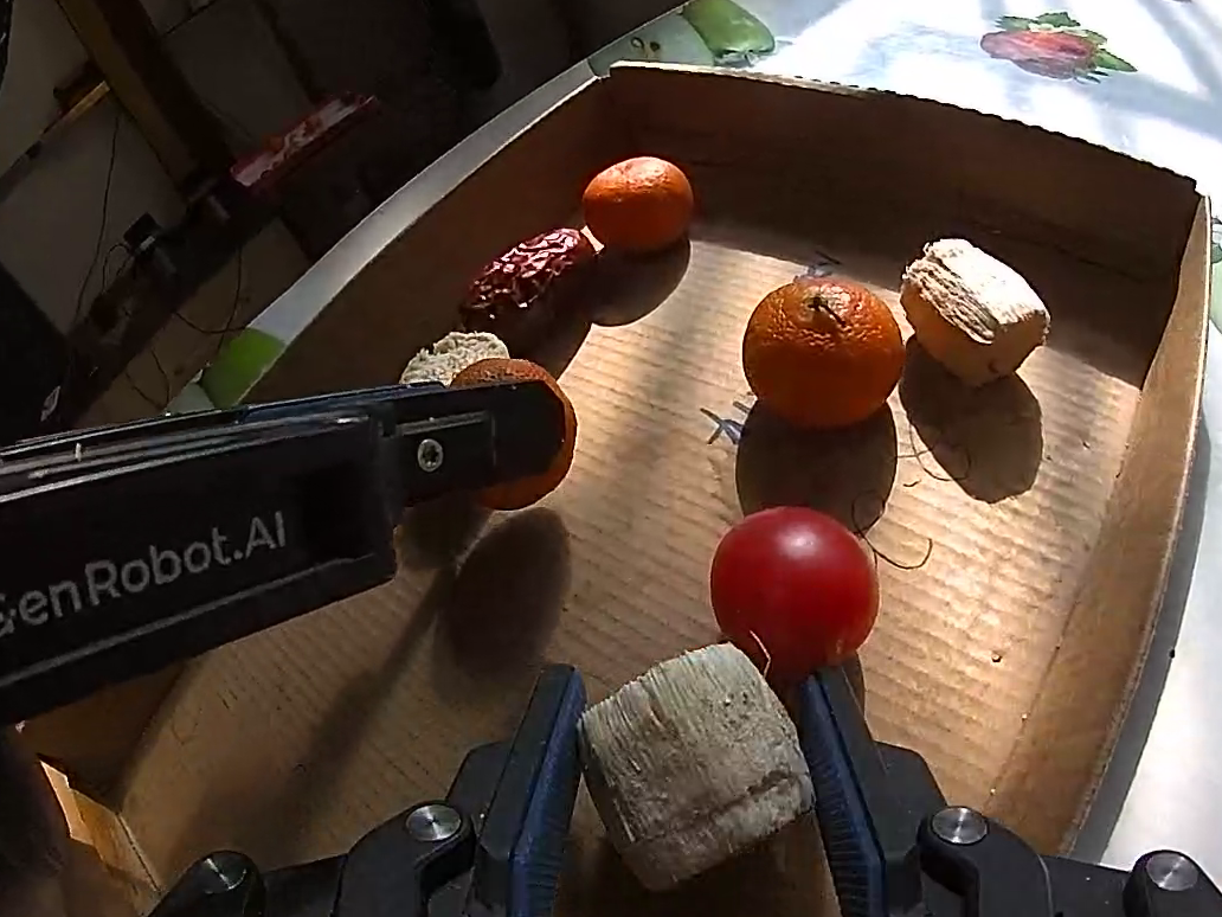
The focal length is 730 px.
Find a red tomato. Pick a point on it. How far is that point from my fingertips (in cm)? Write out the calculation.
Where the fingertips would meet: at (692, 696), depth ≈ 12.9 cm
Red tomato: at (793, 591), depth ≈ 11.8 cm
Ahead = object depth - fingertip depth = 11.8 - 12.9 = -1.1 cm
Right of the fingertips ≈ 1.7 cm
Down from the fingertips ≈ -2.1 cm
Distance = √(ahead² + right² + down²) = √((-1.1)² + 1.7² + (-2.1)²) = 2.9 cm
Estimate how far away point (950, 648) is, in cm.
13.2
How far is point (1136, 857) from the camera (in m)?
0.103
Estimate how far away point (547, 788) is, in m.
0.087
